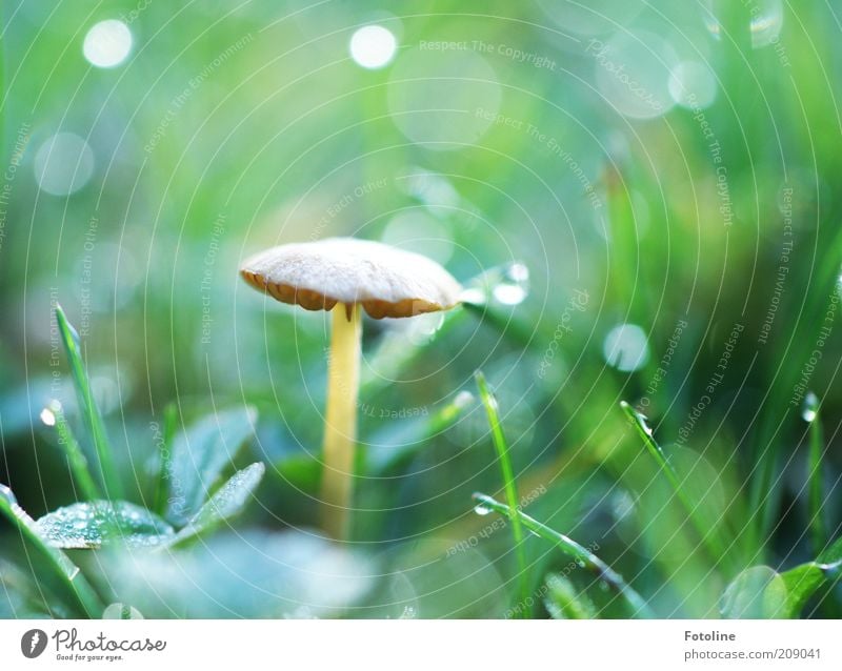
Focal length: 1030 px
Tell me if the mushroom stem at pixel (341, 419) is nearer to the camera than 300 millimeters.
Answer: Yes.
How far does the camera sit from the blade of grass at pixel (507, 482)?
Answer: It's 132 millimeters away.
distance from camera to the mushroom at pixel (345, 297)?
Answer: It's 123 millimeters away.
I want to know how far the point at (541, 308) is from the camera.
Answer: Approximately 164 millimeters.
